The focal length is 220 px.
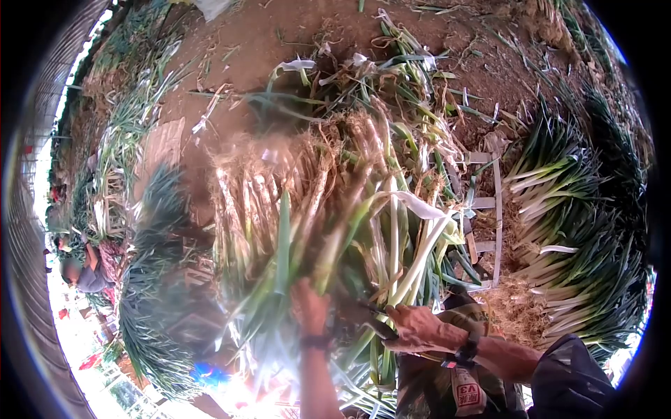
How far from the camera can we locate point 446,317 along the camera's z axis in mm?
567

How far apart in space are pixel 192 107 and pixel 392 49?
1.325m

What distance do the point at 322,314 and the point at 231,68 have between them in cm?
148.2

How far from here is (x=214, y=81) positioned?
41.13 inches

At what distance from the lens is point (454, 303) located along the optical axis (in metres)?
0.684

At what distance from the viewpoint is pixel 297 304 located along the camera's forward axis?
482 mm

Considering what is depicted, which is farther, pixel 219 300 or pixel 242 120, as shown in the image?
pixel 242 120

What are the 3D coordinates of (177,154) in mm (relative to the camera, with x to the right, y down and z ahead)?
(-1102, -443, 1153)

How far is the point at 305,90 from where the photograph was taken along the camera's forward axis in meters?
0.960

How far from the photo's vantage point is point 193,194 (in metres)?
1.191

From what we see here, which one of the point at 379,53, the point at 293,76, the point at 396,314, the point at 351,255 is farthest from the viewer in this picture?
the point at 293,76

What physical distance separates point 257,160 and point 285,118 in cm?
53.8

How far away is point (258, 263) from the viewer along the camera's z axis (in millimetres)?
606

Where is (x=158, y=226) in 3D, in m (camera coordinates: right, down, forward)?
(-1.143, 0.053, 1.045)

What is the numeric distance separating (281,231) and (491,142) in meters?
1.055

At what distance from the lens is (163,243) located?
101.6 cm

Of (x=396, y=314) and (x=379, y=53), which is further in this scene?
(x=379, y=53)

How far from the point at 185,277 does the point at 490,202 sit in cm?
161.5

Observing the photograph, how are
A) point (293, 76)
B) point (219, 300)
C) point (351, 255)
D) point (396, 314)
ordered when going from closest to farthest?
point (396, 314), point (351, 255), point (219, 300), point (293, 76)

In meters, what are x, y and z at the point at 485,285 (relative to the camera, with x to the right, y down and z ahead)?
(0.603, 0.269, 0.683)

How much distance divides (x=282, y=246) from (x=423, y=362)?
506mm

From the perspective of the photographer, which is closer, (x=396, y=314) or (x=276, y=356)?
(x=396, y=314)

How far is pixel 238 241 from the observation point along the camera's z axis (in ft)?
1.940
